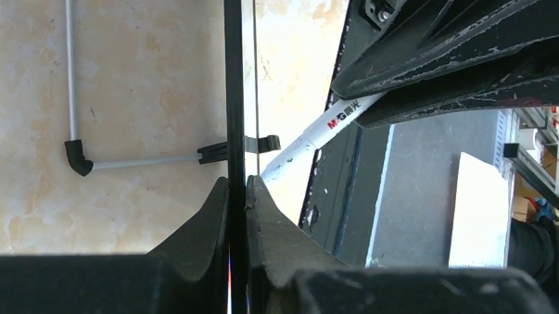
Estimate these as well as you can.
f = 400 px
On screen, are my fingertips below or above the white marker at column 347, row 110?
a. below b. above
a.
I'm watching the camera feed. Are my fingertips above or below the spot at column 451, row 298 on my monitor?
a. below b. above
b.
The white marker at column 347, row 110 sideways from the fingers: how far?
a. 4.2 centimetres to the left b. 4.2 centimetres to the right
b.
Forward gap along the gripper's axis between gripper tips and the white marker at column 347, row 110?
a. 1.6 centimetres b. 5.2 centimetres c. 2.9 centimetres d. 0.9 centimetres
c.
